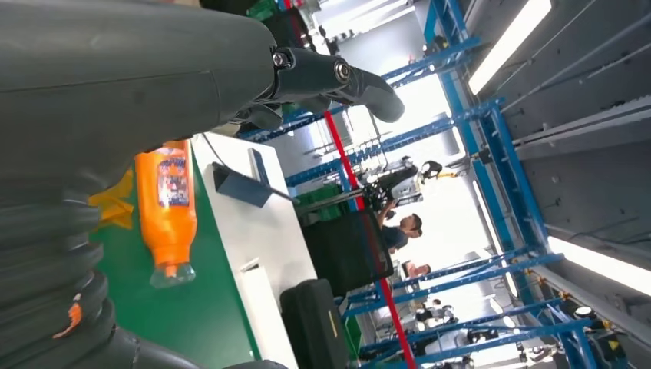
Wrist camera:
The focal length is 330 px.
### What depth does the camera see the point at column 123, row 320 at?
44.1 cm

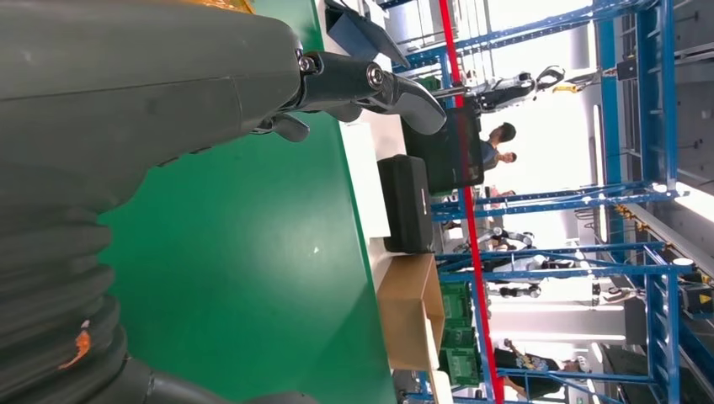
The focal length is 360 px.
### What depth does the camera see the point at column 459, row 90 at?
252.5 cm

